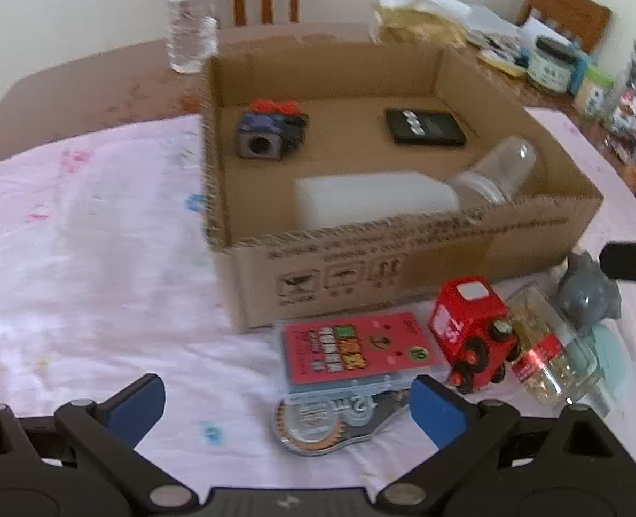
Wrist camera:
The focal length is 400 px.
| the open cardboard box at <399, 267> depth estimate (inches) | 8 |
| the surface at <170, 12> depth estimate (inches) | 15 |
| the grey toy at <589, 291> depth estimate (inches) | 8 |
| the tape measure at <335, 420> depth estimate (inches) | 7 |
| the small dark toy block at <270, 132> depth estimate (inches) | 11 |
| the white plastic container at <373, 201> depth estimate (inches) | 9 |
